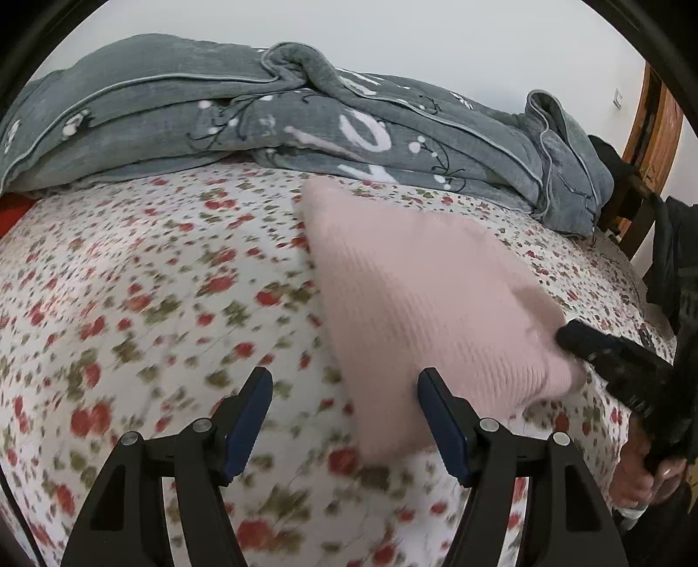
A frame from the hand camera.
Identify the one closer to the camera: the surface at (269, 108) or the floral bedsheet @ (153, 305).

floral bedsheet @ (153, 305)

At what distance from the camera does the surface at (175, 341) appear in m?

0.159

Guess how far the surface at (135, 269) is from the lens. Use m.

0.192

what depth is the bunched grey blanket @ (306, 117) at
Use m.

0.335

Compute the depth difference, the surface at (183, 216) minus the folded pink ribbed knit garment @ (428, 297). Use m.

0.119

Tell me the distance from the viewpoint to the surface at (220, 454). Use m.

0.063

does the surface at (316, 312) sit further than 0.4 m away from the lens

no

